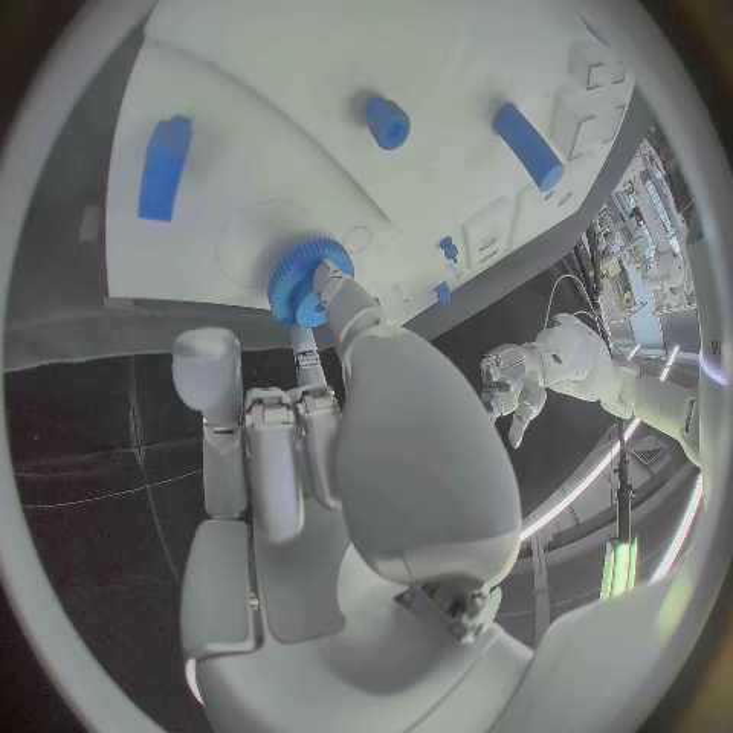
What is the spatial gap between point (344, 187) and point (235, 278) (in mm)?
82

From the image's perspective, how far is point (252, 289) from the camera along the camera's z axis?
0.437ft

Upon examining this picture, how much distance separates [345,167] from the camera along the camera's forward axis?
0.239 ft

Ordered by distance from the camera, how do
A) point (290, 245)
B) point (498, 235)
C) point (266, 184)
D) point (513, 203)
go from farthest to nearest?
point (498, 235) → point (513, 203) → point (290, 245) → point (266, 184)

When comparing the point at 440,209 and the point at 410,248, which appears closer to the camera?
the point at 440,209

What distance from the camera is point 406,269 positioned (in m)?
0.204

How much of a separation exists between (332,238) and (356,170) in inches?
2.07

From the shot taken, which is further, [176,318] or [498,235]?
[498,235]

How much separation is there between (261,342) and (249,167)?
6.83 inches

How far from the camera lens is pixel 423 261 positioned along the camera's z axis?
0.661 ft

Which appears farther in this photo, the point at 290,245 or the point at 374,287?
the point at 374,287

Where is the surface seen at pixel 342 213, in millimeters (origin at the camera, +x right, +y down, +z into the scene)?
(-10, -74, 110)

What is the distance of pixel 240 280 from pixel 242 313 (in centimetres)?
4.8

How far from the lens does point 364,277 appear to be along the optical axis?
184 millimetres

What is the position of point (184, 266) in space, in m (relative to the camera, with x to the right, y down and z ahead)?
(-0.099, -0.045, 0.085)

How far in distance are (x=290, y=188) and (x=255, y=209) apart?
19mm

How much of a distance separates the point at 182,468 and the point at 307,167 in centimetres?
68.0

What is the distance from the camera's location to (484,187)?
0.122m

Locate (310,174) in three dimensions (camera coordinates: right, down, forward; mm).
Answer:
(-24, -73, 80)

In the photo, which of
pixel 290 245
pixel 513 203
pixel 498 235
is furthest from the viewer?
pixel 498 235

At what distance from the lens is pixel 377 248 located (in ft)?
0.505

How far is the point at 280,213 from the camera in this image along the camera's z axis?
0.302 feet

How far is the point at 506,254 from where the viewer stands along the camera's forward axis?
259 millimetres
